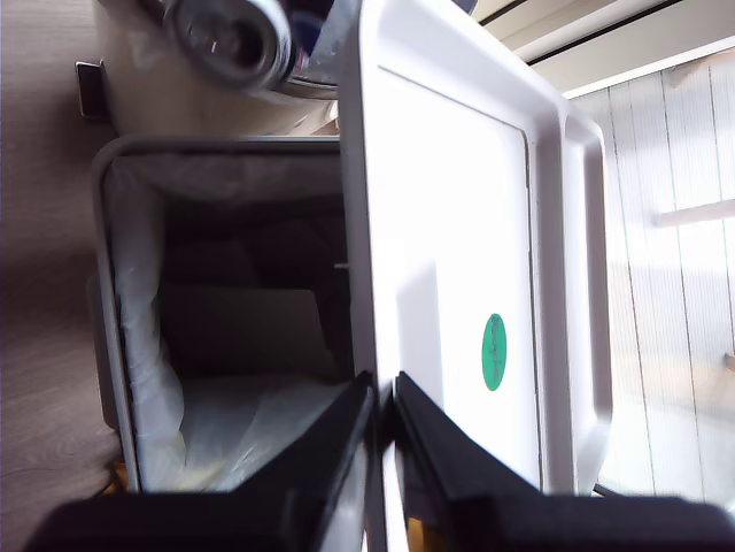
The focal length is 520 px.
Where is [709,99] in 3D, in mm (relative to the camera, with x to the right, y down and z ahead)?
(327, -173, 513)

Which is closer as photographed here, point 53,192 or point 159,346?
point 159,346

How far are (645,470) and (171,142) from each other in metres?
0.735

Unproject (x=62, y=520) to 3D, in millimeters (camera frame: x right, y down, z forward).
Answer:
(-32, 25, 54)

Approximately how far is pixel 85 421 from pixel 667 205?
0.917m

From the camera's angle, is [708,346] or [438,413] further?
[708,346]

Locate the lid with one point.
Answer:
[459,254]

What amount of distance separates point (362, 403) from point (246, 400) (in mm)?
363

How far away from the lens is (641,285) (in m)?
0.642

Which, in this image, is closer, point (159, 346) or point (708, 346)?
point (159, 346)

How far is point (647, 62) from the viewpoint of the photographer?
50.2cm

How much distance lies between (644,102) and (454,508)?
2.008 ft

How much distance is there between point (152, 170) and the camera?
0.980 feet

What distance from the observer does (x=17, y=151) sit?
813mm

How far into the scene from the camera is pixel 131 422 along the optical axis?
0.300 metres

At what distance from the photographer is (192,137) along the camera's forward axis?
0.298 meters

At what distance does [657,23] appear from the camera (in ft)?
1.524

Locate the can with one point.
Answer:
(231, 39)

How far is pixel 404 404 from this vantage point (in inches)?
4.34
